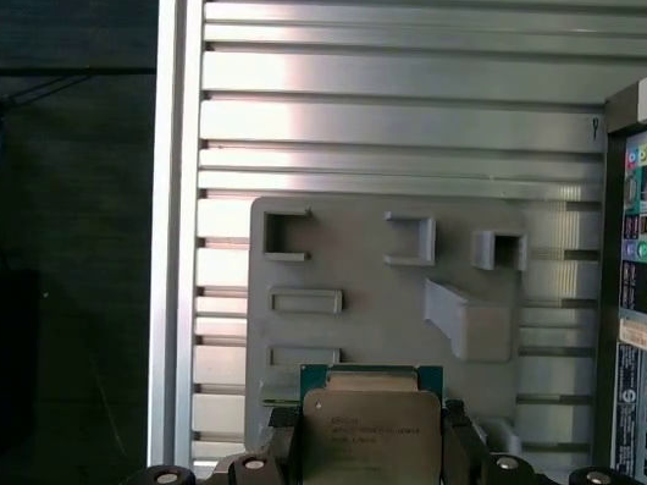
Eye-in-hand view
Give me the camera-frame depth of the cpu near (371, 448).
Approximately 14.9 centimeters
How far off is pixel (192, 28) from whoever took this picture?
Approximately 39.3 centimeters
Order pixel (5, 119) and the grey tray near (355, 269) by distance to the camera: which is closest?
The grey tray near (355, 269)
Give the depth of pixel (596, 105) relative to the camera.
Approximately 38.2 centimeters
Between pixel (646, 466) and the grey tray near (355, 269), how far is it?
Approximately 27.0 centimeters
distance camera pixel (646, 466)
Approximately 36.2 centimeters
